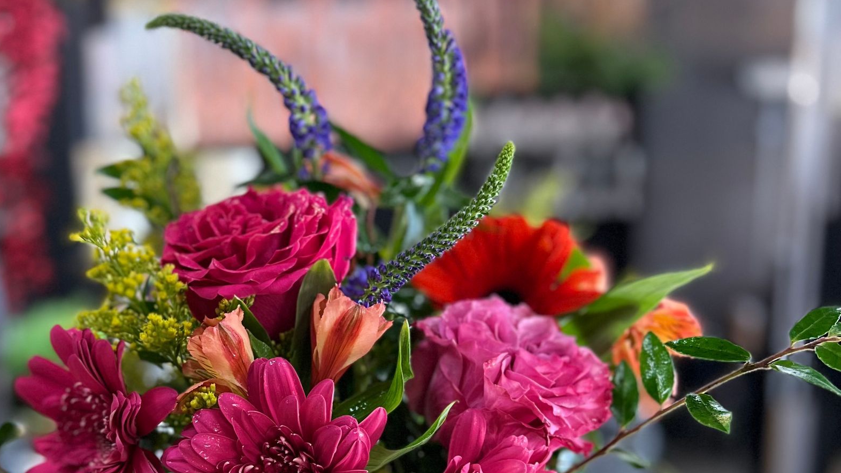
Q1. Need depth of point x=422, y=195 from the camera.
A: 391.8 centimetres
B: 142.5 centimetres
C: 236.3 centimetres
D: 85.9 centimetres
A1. D

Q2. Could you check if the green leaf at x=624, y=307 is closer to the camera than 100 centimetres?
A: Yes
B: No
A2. A

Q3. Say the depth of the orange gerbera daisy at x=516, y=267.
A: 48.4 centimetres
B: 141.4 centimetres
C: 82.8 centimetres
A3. C

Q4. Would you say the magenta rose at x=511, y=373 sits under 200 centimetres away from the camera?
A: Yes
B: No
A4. A

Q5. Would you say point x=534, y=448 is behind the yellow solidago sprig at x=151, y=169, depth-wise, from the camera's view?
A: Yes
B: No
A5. B

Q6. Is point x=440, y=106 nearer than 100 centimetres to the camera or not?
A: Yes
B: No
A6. A

